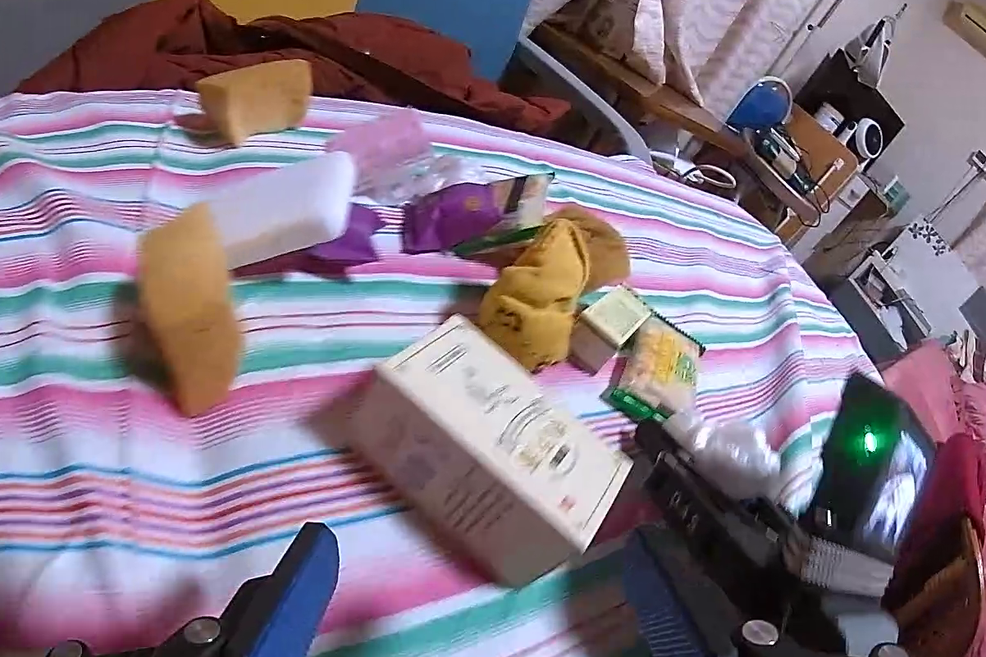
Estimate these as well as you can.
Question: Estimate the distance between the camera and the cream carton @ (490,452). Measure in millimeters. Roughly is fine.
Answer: 175 mm

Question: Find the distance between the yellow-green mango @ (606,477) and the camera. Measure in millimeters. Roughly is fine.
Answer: I can't spot any yellow-green mango.

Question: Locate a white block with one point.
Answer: (285,210)

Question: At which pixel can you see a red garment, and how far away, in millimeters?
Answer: (294,47), 453 mm

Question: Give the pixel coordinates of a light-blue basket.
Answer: I can't tell, because I don't see any light-blue basket.

